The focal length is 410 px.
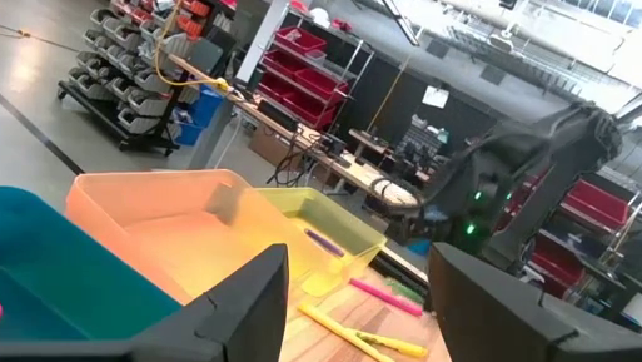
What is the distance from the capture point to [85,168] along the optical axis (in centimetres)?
244.3

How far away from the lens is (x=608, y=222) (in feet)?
11.983

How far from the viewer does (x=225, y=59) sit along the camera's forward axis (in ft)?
8.895

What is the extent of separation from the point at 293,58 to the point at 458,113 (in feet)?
7.259

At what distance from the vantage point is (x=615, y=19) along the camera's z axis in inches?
147.03

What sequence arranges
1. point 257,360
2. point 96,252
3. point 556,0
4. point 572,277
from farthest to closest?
point 556,0, point 572,277, point 96,252, point 257,360

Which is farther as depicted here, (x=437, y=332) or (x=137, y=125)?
(x=137, y=125)

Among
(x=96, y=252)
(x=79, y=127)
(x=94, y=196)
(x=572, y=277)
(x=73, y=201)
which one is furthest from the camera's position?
(x=572, y=277)

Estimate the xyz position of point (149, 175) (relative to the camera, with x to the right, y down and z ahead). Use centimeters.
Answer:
(-18.0, -0.5, 42.7)

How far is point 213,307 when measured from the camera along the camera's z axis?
6.8 centimetres

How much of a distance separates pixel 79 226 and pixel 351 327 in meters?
0.342

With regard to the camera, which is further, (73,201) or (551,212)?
(551,212)

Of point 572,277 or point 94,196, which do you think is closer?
point 94,196

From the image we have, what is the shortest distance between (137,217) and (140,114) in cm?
277.7

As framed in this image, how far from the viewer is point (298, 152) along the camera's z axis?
2319mm

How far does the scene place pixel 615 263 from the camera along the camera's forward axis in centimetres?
361.8

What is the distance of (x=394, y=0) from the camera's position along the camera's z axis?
5.215m

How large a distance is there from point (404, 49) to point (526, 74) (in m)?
1.495

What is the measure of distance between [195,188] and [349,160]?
6.312 feet

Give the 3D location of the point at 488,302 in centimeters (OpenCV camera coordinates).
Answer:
(3.1, 2.3, 7.4)

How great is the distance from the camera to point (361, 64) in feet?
17.196

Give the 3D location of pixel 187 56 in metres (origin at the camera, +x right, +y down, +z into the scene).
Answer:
(-0.901, -0.833, 2.758)

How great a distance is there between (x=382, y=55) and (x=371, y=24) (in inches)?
18.07
